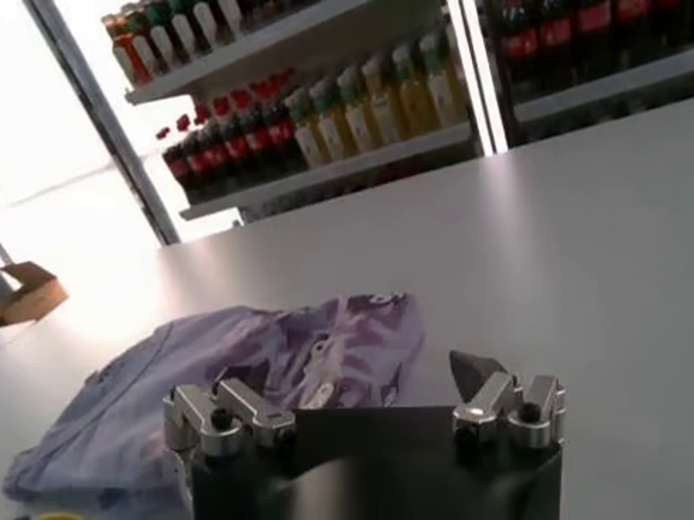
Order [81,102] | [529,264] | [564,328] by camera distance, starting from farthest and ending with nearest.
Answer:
[81,102]
[529,264]
[564,328]

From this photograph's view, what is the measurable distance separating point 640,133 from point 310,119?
0.85m

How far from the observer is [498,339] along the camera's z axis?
0.31 m

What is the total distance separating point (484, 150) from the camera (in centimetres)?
100.8

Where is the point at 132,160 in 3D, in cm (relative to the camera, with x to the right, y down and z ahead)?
(-100.8, -46.6, 219.7)

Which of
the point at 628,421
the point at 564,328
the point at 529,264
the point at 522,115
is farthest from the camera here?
the point at 522,115

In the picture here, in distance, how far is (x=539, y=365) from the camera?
0.28 metres

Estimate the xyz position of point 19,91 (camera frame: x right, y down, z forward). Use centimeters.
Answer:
(-154.4, -79.4, 220.2)

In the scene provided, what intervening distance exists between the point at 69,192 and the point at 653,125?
103.51 inches

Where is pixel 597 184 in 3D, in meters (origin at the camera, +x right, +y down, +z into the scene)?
(0.238, -0.072, 0.444)

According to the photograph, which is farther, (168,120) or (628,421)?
(168,120)

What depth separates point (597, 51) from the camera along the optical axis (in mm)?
973

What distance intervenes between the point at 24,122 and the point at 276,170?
1.74 m

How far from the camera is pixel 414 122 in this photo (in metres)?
1.14

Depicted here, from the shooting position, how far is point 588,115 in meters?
1.18

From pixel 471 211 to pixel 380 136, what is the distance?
2.406ft

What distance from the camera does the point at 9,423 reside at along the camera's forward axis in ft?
1.56

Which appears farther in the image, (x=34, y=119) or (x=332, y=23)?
(x=34, y=119)

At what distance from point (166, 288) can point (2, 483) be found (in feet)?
0.98

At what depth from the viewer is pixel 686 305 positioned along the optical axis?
27.8cm

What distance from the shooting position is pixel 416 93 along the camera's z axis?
3.649 feet

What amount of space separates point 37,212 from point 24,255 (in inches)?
14.71
